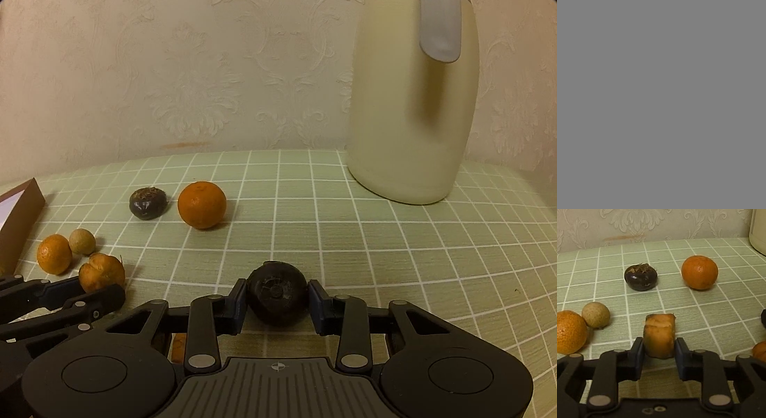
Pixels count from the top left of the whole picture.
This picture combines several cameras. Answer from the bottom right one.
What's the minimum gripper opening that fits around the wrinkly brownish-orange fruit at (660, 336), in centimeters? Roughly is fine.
2 cm
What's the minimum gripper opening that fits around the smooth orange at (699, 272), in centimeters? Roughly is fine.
4 cm
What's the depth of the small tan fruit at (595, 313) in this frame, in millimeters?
180 mm
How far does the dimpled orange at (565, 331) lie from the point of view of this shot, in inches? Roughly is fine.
6 in
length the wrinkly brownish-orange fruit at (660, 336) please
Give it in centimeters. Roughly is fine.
3 cm
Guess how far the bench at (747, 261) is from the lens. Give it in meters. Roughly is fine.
0.31 m
